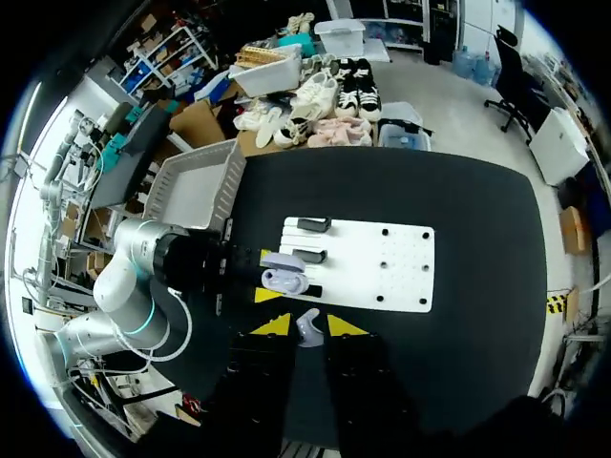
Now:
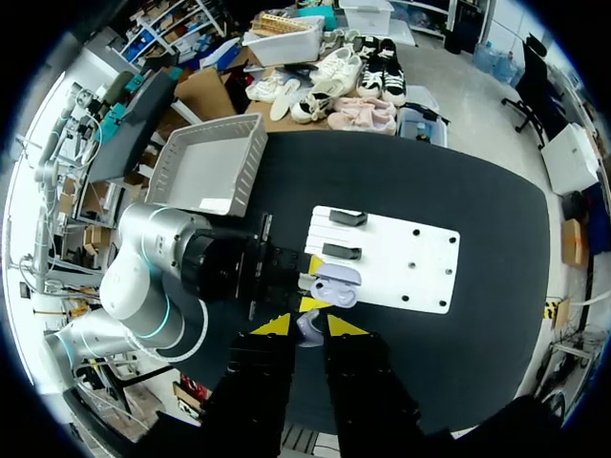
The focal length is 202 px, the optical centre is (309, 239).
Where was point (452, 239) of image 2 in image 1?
[426, 235]
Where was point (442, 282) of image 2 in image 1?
[420, 280]
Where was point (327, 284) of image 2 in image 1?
[275, 273]
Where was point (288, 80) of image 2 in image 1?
[271, 109]
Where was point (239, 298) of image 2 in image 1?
[205, 292]
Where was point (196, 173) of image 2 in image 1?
[186, 197]
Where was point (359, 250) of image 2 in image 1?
[325, 252]
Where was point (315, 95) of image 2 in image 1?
[293, 121]
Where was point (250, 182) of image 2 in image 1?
[230, 201]
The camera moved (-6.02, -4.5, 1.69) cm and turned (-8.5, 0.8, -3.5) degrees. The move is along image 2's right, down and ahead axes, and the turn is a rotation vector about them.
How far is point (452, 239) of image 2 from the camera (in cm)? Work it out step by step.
Same point in image 1: (426, 235)
Lens distortion: too large to triangulate
Depth by eye ≈ 31.4 cm
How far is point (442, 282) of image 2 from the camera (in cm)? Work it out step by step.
Same point in image 1: (420, 280)
Lens distortion: too large to triangulate
Depth by eye ≈ 31.2 cm
